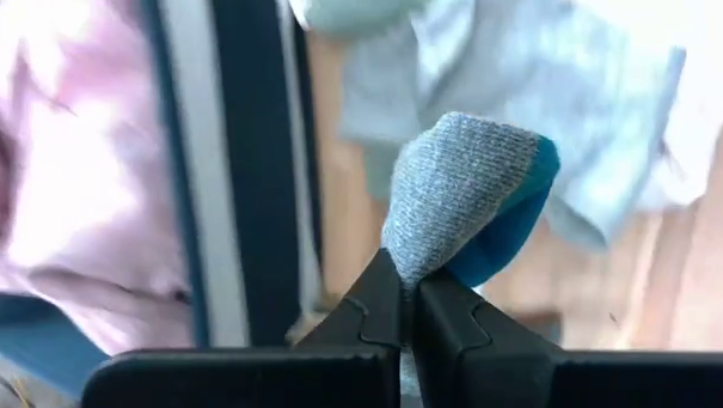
(1) From where the camera is, is the spot at 268,208 the more distant one compared to the grey-blue knit cloth at 423,253? Answer yes or no.
Solution: Yes
(2) Quick one: depth of the spot at 669,165 in cm?
Solution: 17.1 centimeters
(3) Estimate the distance between the camera and the spot at 685,79. (in cm)
Solution: 16.9 centimeters
